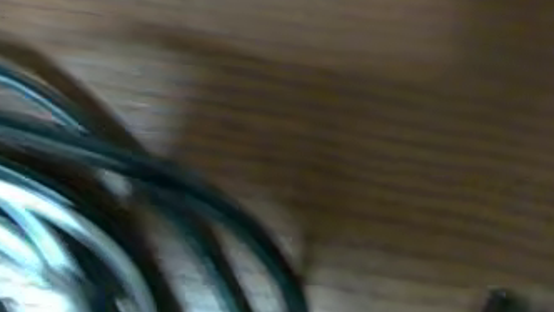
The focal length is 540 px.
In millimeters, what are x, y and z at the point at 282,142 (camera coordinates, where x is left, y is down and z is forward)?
(-1, -3, 124)

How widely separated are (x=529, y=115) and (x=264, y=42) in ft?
0.20

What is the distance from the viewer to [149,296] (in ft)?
0.40

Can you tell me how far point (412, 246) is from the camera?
0.13 metres

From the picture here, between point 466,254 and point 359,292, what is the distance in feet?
0.08

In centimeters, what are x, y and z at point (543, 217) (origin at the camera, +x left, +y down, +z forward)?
(-6.0, 1.4, 12.6)

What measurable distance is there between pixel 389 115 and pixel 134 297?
71 millimetres

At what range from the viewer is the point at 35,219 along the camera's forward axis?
11.6 centimetres

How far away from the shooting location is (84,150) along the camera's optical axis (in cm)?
12.0

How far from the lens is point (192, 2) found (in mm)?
121

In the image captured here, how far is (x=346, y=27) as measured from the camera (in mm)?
122

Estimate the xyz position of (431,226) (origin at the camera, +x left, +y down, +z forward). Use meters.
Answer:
(-0.035, 0.016, 0.126)

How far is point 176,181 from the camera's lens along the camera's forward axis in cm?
12.3

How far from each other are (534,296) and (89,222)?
102mm

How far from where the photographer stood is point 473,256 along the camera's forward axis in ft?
0.41

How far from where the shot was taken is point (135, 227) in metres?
0.12
